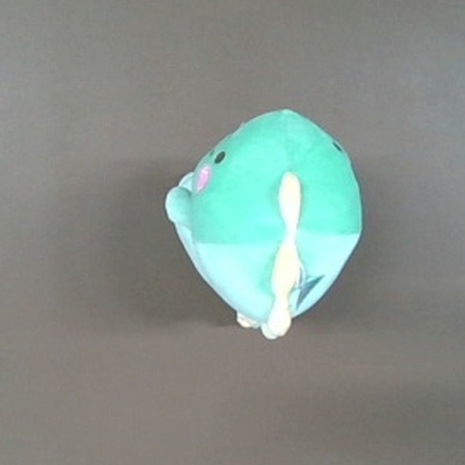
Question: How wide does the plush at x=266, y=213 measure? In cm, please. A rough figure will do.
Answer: I'd say 11 cm.

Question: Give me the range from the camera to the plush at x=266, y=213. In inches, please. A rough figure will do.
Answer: 14 in or so.

